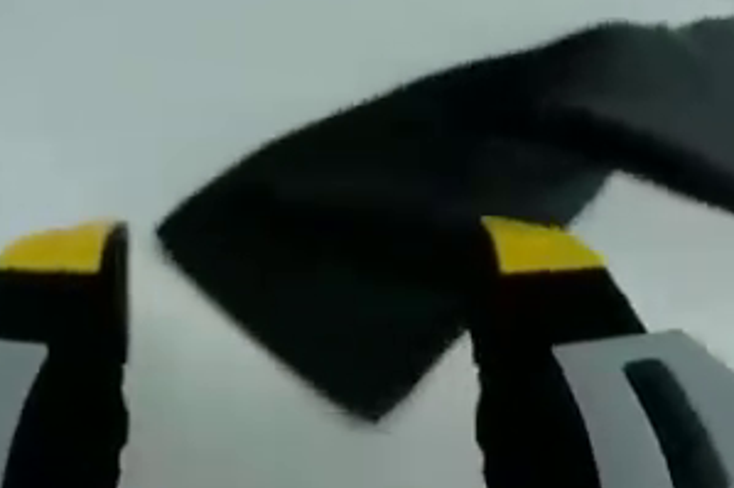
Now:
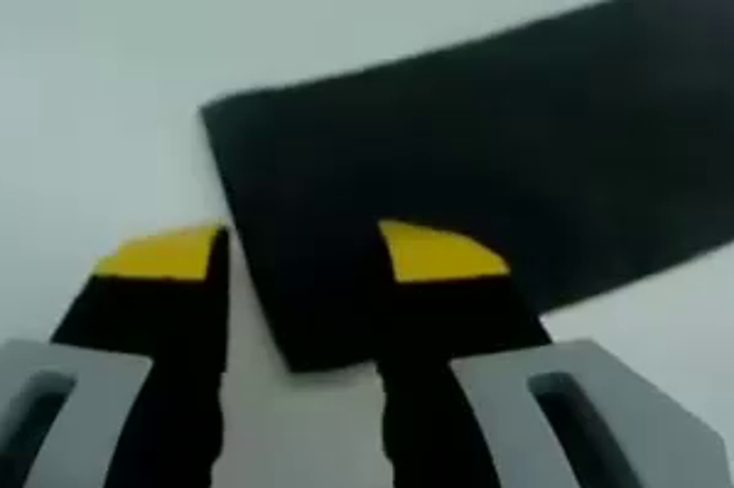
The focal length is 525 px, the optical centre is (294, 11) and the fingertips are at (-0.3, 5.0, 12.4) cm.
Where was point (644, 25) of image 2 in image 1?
[525, 81]
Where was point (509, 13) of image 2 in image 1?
[410, 69]
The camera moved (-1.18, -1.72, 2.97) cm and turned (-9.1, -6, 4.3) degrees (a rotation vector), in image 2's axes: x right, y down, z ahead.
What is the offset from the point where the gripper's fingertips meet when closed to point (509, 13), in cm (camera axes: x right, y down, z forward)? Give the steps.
In image 1: (410, 69)
Lens distortion: too large to triangulate
Depth by eye ≈ 19.3 cm
Right of the camera ≈ 8.4 cm
Down from the camera ≈ 0.1 cm
From the fingertips = (right, down, depth) − fingertips = (8.4, 0.1, 19.3) − (-0.3, 5.0, 12.4) = (8.7, -4.9, 6.9) cm
Between the fingers? no
